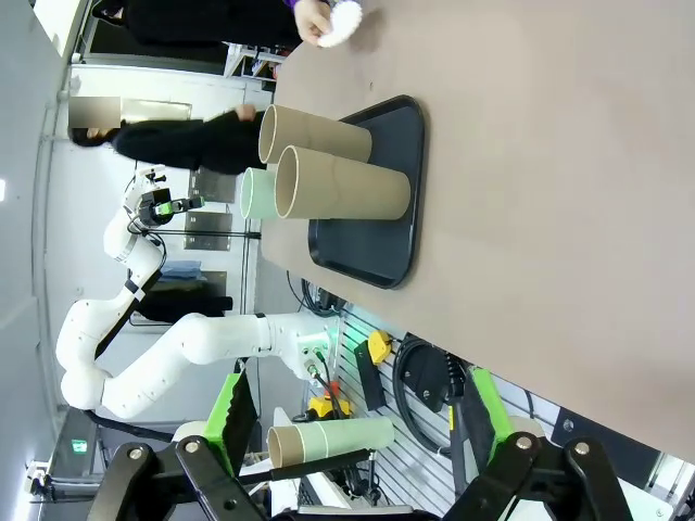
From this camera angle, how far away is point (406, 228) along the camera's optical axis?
50.3cm

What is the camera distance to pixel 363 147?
0.572 meters

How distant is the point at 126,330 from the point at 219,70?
3068 millimetres

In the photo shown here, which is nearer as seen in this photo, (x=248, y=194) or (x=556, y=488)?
(x=556, y=488)

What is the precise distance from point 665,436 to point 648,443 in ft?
0.048

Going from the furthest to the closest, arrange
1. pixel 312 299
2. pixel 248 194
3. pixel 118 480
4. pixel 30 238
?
pixel 30 238
pixel 312 299
pixel 248 194
pixel 118 480

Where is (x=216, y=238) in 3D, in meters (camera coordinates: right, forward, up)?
(-1.423, 4.081, 0.361)

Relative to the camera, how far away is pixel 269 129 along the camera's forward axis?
55.7 cm

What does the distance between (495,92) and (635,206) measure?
197 millimetres

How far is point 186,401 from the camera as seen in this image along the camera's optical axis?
4.180 metres

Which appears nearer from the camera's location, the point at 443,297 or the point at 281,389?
the point at 443,297

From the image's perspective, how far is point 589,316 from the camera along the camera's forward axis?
27.7 centimetres

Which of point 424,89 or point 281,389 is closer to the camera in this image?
point 424,89

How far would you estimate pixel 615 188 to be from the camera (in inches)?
10.00

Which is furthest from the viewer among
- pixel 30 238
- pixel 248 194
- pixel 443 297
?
pixel 30 238

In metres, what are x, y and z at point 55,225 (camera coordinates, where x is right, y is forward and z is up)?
(-3.073, 3.301, 0.488)

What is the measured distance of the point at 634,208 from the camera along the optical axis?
24.0cm

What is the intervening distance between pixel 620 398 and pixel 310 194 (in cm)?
36.3

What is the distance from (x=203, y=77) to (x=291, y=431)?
417.7cm

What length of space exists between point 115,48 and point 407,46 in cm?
428.6

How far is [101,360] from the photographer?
3.719 metres

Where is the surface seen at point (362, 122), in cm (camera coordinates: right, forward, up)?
(2.3, 60.6, 24.3)

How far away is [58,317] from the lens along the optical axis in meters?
3.444
